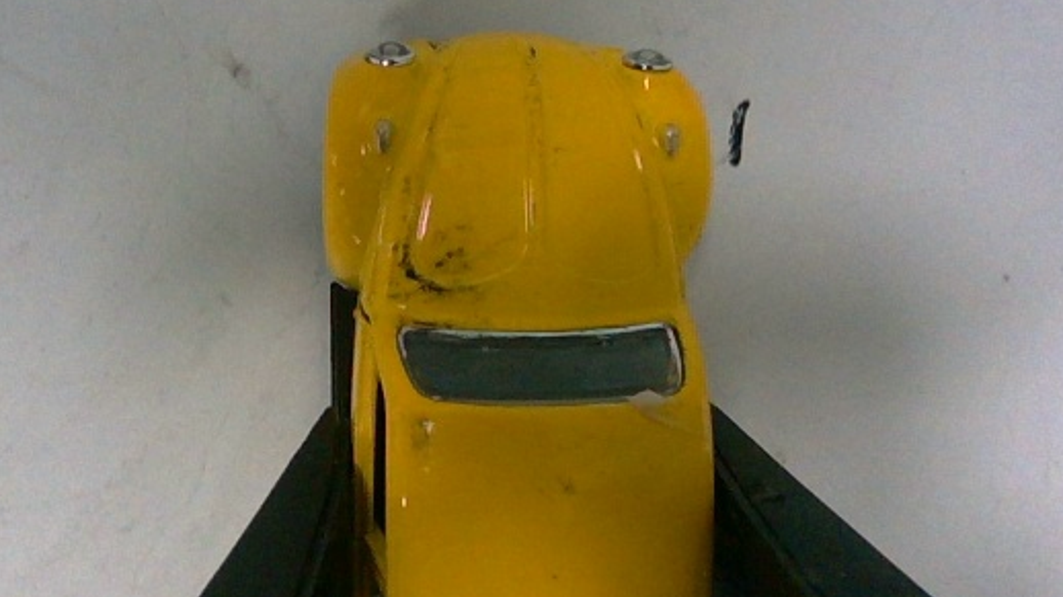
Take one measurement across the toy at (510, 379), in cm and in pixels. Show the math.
True size: about 3.5 cm
Edges: (352, 381), (701, 378)
Size in the image = sqrt((701 - 352)^2 + (381 - 378)^2) = 349 px
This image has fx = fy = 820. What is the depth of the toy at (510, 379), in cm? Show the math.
Depth = focal length * true size / size in the image = 820 * 3.5 / 349 = 8.2 cm
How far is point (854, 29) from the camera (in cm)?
11.9
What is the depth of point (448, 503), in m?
0.07
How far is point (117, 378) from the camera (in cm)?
10.8
